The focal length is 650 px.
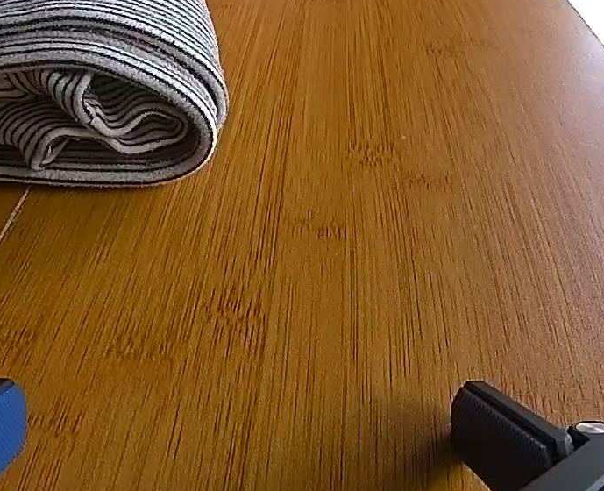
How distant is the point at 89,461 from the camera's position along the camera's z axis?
14.4cm

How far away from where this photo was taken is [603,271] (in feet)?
0.68

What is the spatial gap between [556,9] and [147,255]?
32.8 cm

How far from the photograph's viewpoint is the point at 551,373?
174 millimetres

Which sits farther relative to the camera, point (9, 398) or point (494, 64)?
point (494, 64)

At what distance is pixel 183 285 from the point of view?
190 mm

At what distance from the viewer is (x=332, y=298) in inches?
7.49

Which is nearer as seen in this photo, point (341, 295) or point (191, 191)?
point (341, 295)

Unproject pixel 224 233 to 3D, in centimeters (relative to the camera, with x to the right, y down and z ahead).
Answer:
(-2.4, -0.4, 20.8)

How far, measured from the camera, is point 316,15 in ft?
1.13

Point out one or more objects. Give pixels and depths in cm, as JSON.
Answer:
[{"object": "folded grey striped garment", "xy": [19, 77], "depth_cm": 19.0}, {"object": "bamboo table", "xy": [405, 209], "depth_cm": 22.3}]

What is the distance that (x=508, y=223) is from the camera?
0.726ft

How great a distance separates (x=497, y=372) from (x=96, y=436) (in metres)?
0.11

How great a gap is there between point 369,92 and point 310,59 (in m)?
0.04

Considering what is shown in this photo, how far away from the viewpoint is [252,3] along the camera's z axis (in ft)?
1.15

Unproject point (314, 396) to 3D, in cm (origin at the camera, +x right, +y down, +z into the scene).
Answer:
(0.3, 3.8, 16.5)

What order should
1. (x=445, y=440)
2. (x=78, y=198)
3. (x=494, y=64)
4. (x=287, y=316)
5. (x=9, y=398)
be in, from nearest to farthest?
1. (x=9, y=398)
2. (x=445, y=440)
3. (x=287, y=316)
4. (x=78, y=198)
5. (x=494, y=64)

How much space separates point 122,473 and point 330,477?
0.05 meters
